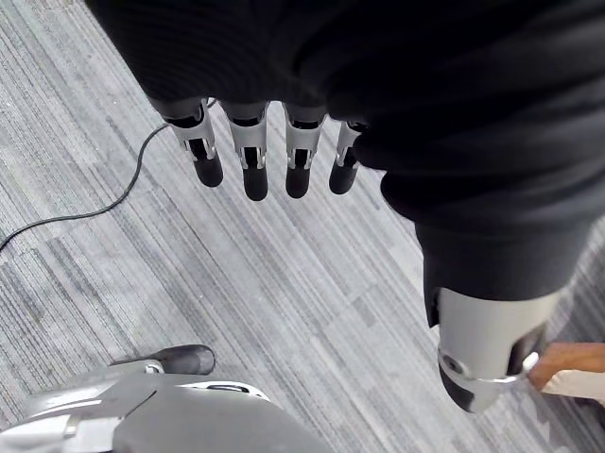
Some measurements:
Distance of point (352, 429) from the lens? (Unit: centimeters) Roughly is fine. It's about 59 cm away.
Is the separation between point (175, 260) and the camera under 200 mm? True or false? false
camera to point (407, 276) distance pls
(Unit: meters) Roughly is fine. I'd estimate 0.71 m.
